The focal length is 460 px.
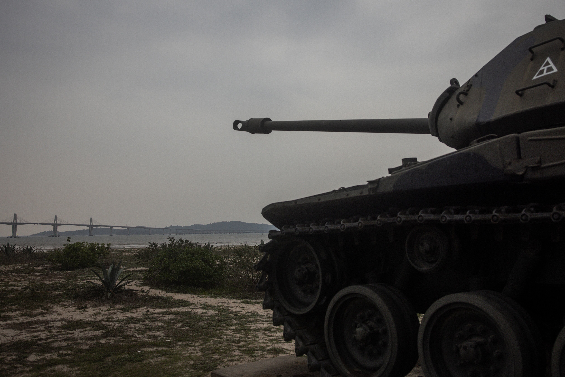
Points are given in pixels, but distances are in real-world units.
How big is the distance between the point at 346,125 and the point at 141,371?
4.55 metres

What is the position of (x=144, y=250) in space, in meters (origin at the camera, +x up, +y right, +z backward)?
(-3.20, -7.15, -23.59)

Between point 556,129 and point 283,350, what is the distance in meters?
5.59

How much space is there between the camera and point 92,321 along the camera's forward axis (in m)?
9.39

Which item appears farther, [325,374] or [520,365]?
[325,374]

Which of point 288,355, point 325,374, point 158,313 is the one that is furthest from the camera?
point 158,313

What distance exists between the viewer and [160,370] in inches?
237

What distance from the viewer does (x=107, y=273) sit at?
485 inches

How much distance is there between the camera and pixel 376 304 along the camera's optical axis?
4211mm

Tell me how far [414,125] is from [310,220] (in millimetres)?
2377

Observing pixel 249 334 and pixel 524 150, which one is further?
pixel 249 334

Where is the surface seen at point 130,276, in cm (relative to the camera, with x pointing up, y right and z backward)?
(-328, -568, -1705)

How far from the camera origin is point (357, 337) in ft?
14.3

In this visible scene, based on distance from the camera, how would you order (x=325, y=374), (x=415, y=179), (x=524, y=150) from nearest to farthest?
(x=524, y=150)
(x=415, y=179)
(x=325, y=374)

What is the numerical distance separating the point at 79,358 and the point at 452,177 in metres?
5.83

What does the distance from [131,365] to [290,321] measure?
253cm

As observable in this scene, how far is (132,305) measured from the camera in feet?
36.7

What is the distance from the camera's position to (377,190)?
13.1 feet

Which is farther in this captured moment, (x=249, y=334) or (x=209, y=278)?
(x=209, y=278)

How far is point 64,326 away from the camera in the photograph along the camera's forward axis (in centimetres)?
880

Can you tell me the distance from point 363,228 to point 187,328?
5819 mm

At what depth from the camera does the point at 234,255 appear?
2609 centimetres

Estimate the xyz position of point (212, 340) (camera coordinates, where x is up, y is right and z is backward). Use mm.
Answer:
(-2622, -1206, -7883)
